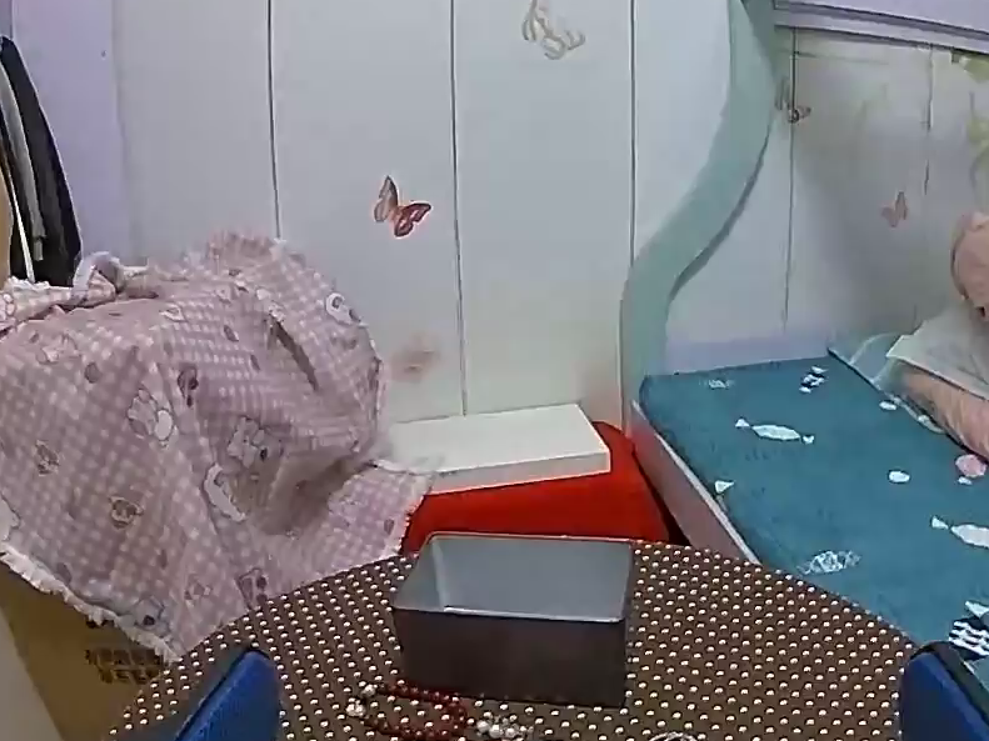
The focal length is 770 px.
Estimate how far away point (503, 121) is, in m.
1.584
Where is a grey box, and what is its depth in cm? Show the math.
Position in the image: (495, 615)
Endpoints: (395, 609), (627, 624)
Apparent size = √((627 − 395)² + (624 − 609)²) = 232 px
Actual size ≈ 14.0 cm
Distance = focal length × actual size / apparent size = 770 × 14.0 / 232 = 46.5 cm
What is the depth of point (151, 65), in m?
1.340
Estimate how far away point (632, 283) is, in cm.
176.5
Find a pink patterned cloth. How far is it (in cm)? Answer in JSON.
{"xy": [161, 440], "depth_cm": 90.4}
